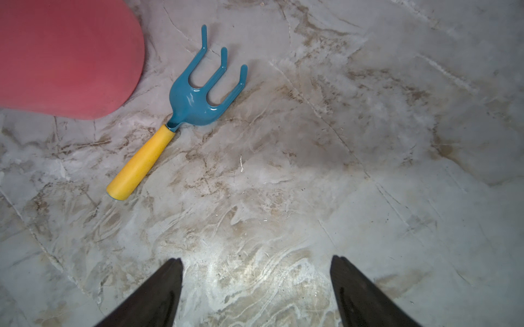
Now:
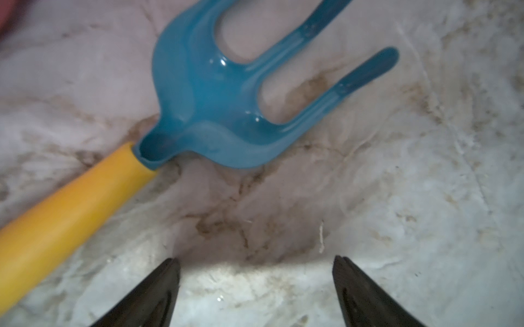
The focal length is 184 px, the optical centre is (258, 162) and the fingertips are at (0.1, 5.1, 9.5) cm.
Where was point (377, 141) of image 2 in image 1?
[266, 115]
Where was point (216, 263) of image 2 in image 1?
[193, 173]
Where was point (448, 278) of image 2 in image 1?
[327, 194]
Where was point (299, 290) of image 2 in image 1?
[231, 191]
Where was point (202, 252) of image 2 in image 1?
[187, 168]
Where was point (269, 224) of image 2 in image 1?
[215, 156]
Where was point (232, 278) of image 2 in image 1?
[199, 181]
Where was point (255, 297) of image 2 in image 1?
[210, 192]
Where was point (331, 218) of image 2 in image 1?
[245, 153]
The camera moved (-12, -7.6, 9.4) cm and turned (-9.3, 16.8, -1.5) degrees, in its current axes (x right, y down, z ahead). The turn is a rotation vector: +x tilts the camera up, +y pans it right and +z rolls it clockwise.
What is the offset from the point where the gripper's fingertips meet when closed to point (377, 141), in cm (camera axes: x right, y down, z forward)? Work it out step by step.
Match in image 1: (266, 115)
Lens distortion: small
Without the rotation = (266, 115) rotated by (9.3, -16.8, 1.5) degrees = (212, 79)
Disparity in x = 212 - 377 = -165 px
Pixels from centre = 212 - 258 = -46 px
Depth = (focal length · move right - pixels from centre · move ahead) / disparity = (184 · (-12) - (-46) · 9.4) / (-165) = (-2208 - (-432.4)) / (-165) = -1775.6 / (-165) = 10.8 cm
Right of the camera ≈ 7.1 cm
Down from the camera ≈ -1.1 cm
From the fingertips = (right, down, depth) - fingertips = (7.1, -1.1, 10.8) - (0.1, 5.1, 9.5) = (7.0, -6.2, 1.3) cm
Is that point where the fingertips would close? no
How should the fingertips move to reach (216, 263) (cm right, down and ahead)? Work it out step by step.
Match in image 1: (193, 173)
Lens distortion: small
Without the rotation = (193, 173) rotated by (9.3, -16.8, 1.5) degrees = (123, 139)
Disparity in y = 139 - 263 = -124 px
Pixels from centre = 139 - 162 = -23 px
Depth = (focal length · move down - pixels from centre · move ahead) / disparity = (184 · (-7.6) - (-23) · 9.4) / (-124) = (-1398.4 - (-216.2)) / (-124) = -1182.2 / (-124) = 9.5 cm
Right of the camera ≈ -2.2 cm
Down from the camera ≈ 4.9 cm
From the fingertips = (right, down, depth) - fingertips = (-2.2, 4.9, 9.5) - (0.1, 5.1, 9.5) = (-2.3, -0.2, 0.0) cm
Is that point where the fingertips would close? maybe
